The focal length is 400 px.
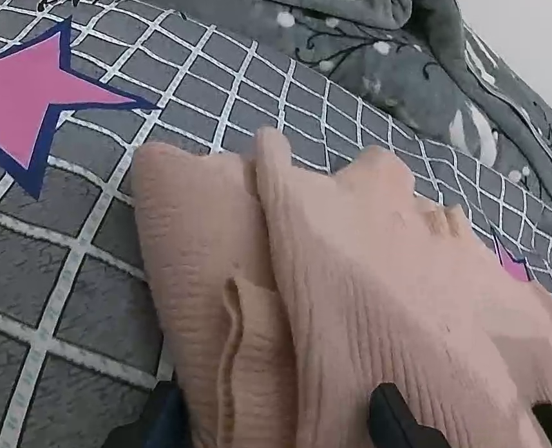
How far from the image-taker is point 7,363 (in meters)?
0.088

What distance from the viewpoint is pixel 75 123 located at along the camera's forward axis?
0.597ft

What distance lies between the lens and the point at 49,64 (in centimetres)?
21.1

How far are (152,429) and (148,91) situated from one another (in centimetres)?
21.8

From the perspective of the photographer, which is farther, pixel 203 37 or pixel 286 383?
pixel 203 37

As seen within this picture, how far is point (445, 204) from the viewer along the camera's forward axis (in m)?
0.350

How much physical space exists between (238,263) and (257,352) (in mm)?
32

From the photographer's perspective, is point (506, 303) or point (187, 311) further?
point (506, 303)

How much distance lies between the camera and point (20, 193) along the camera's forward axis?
5.24 inches

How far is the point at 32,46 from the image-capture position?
0.711ft

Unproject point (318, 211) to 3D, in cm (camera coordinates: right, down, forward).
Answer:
(1.7, -0.5, 15.9)

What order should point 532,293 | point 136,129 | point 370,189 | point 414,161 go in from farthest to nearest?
point 414,161 → point 532,293 → point 370,189 → point 136,129

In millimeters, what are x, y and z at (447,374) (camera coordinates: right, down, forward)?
(59, 49, 119)

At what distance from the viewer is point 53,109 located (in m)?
0.182

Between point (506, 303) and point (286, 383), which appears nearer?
point (286, 383)

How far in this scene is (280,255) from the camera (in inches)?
5.01

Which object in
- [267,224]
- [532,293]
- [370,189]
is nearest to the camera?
[267,224]

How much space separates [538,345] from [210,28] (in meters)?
0.365

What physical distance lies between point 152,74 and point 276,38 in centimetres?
17.6

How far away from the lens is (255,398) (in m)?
0.097

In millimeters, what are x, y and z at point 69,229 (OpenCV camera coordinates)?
(-76, 0, 134)

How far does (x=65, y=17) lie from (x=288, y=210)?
25.4cm

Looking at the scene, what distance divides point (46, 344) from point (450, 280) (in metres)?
0.200
